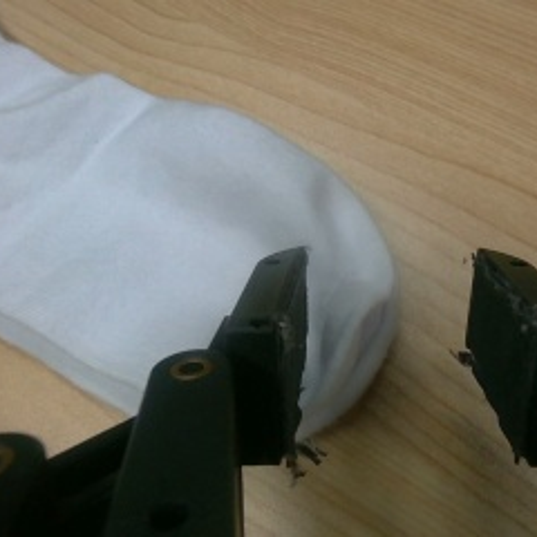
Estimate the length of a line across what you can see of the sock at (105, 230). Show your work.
Real size ≈ 8.7 cm
Opposite edges: (50, 364), (160, 100)
Apparent size = sqrt((160 - 50)^2 + (364 - 100)^2) = 286 px
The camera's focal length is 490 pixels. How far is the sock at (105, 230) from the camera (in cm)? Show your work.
Distance from the camera = focal length * real size / apparent size = 490 * 8.7 / 286 = 14.9 cm
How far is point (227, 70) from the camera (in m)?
0.171
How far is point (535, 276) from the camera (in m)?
0.088
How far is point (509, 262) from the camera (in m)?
0.094
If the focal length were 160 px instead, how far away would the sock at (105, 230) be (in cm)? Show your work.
Distance from the camera = focal length * real size / apparent size = 160 * 8.7 / 286 = 4.9 cm
